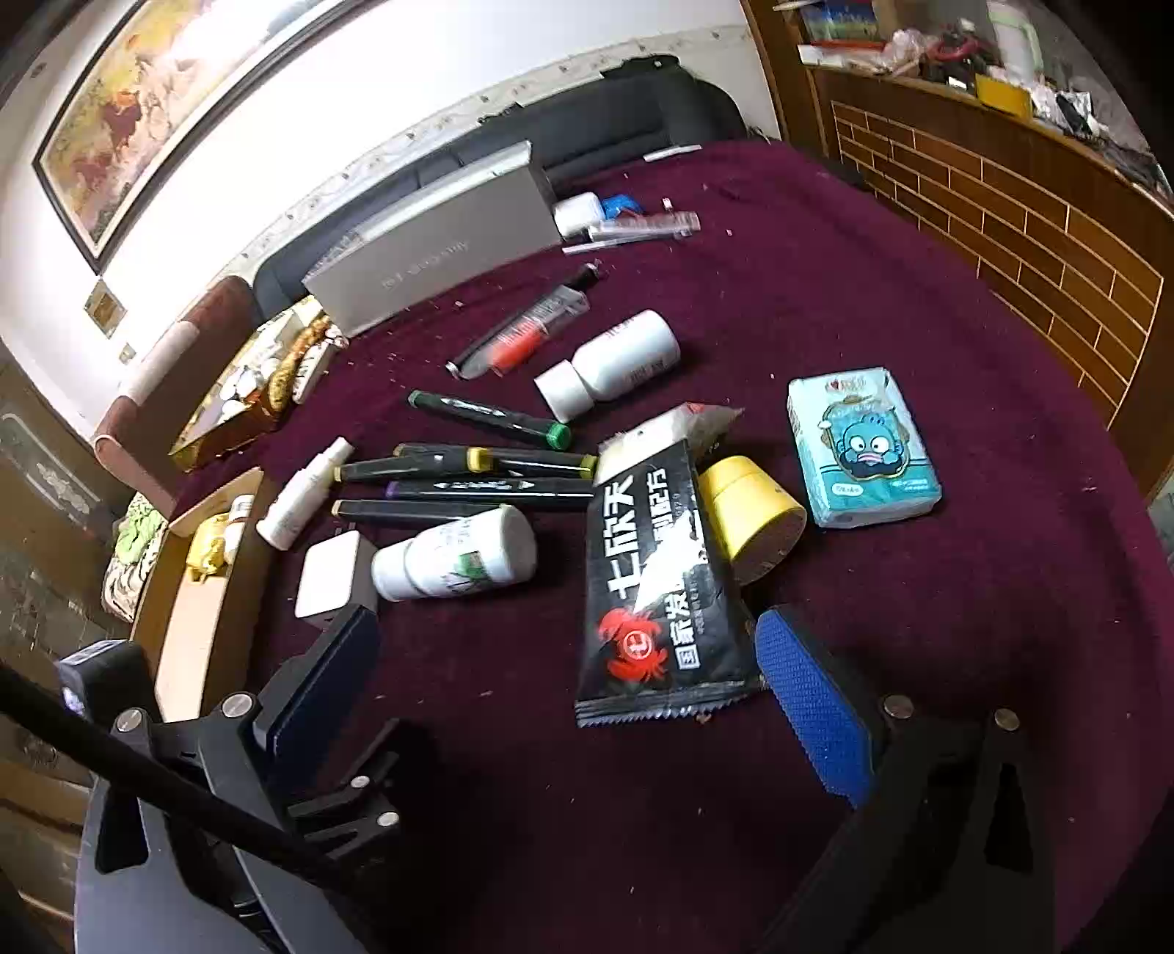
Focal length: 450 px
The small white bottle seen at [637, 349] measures 34mm across.
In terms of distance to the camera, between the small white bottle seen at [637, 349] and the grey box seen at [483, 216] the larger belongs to the grey box.
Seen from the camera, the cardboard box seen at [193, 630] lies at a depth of 284mm.
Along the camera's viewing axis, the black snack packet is 139mm out.
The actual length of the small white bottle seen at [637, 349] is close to 79mm.
